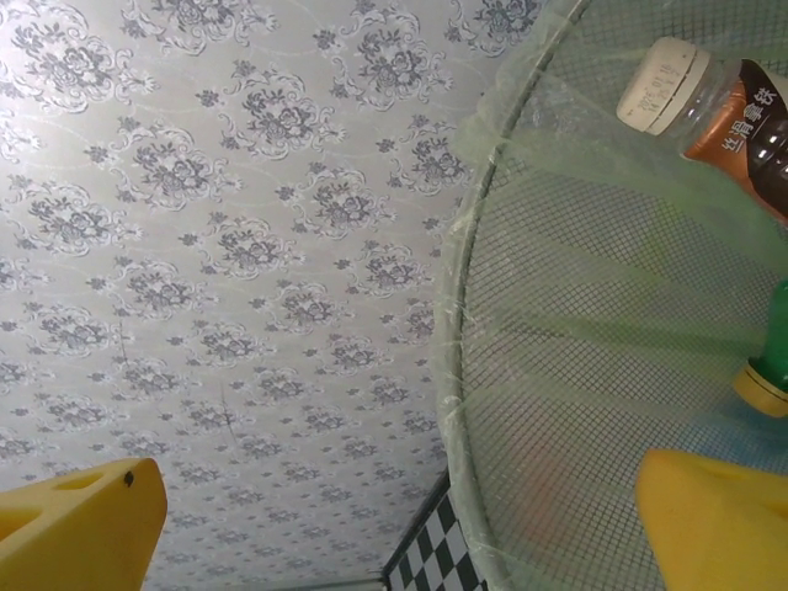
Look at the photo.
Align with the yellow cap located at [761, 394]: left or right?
right
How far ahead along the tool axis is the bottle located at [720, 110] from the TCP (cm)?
12 cm
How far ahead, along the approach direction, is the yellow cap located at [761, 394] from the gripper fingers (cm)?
14 cm
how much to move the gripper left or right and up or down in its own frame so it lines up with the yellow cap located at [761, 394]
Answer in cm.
20 cm to the right / 9 cm down
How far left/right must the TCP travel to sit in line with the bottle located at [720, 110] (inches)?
5 in to the right
